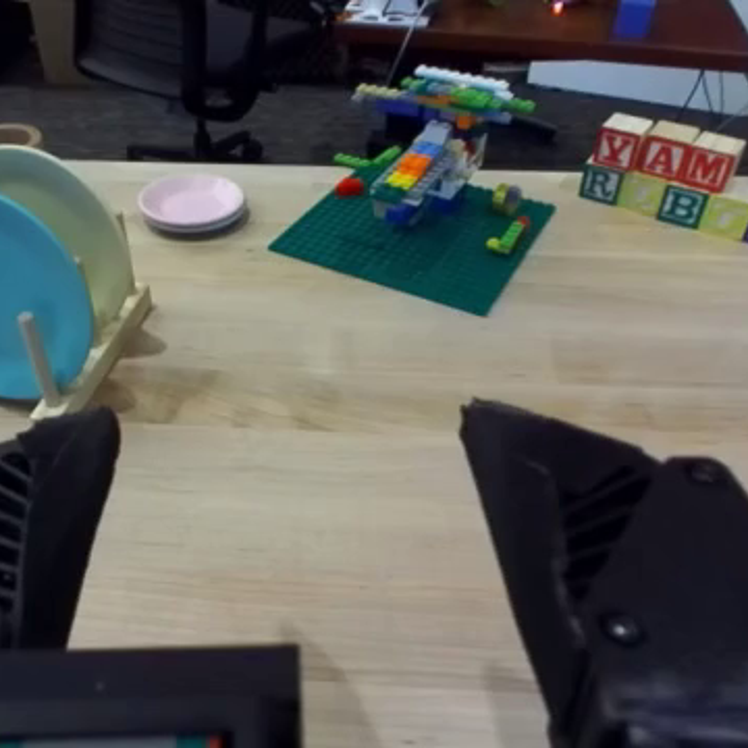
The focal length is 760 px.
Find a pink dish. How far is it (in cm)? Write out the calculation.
Pixel: (185, 200)
Opposite edges: (138, 201), (244, 201)
Apparent span = 244 - 138 = 106 px
Real span: about 7.9 cm
Distance from the camera = focal length * real span / apparent span = 760 * 7.9 / 106 = 56.6 cm
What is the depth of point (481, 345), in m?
0.456
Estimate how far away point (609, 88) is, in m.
2.838
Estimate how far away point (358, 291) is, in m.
0.499
